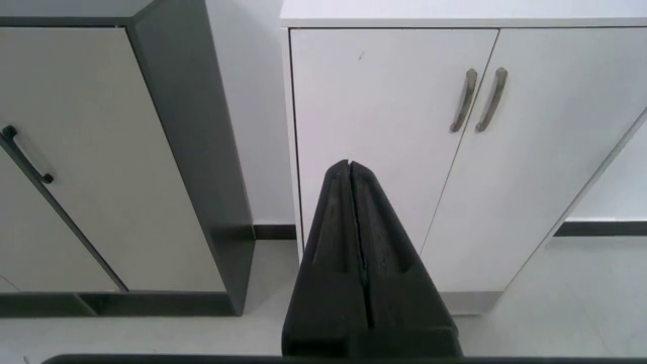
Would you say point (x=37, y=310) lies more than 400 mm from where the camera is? Yes.
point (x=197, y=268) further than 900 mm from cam No.
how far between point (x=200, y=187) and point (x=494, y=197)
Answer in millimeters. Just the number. 512
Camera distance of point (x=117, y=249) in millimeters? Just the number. 666
